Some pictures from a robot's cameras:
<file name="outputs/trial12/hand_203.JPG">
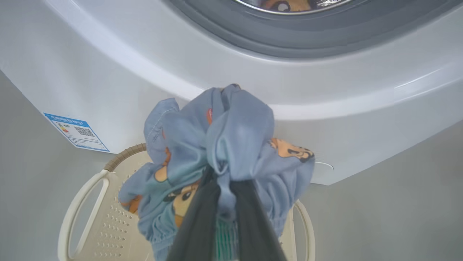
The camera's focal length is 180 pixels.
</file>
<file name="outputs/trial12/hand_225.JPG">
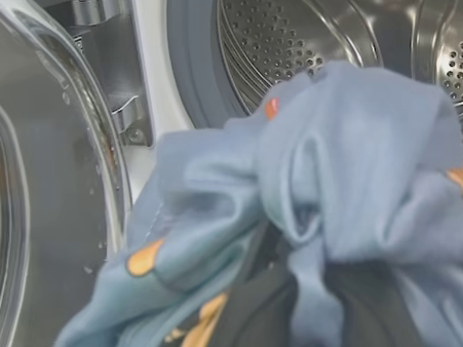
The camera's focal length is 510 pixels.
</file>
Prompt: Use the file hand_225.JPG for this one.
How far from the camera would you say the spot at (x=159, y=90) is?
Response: Roughly 36.3 centimetres.

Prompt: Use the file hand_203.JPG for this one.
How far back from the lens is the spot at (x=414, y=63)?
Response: Roughly 18.0 centimetres.

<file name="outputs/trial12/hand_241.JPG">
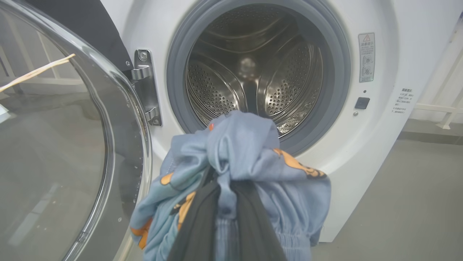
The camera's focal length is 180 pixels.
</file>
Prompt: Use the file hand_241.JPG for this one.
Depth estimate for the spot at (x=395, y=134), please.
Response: Roughly 34.1 centimetres.

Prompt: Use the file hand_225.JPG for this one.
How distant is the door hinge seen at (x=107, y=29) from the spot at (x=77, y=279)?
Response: Roughly 15.9 centimetres.

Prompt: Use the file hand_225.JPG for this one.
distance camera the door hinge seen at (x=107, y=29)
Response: Roughly 32.9 centimetres.

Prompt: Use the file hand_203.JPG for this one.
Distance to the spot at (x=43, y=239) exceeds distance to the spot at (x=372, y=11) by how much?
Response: Roughly 13.6 centimetres.

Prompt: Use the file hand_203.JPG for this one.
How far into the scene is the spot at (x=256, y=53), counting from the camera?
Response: Roughly 18.6 centimetres.

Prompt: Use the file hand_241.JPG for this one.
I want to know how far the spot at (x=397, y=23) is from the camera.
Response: Roughly 25.2 centimetres.

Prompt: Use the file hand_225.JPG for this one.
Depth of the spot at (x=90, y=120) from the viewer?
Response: Roughly 20.6 centimetres.

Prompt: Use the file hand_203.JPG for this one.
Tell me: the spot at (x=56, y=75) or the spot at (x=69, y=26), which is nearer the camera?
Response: The spot at (x=69, y=26).

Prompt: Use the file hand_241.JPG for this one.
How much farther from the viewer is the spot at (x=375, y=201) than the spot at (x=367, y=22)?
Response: Roughly 42.2 centimetres.

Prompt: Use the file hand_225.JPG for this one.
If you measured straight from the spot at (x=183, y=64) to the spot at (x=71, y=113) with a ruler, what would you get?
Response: Roughly 15.1 centimetres.

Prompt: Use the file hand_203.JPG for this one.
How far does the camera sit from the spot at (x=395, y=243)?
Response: Roughly 42.3 centimetres.

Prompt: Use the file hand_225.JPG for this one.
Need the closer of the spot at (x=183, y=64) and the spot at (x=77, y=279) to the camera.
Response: The spot at (x=77, y=279).

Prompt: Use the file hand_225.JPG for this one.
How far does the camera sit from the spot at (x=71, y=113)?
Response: Roughly 20.7 centimetres.

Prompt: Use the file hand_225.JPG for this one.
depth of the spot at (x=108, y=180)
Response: Roughly 21.8 centimetres.

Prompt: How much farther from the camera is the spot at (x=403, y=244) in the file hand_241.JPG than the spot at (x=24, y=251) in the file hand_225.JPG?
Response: 27.0 centimetres.

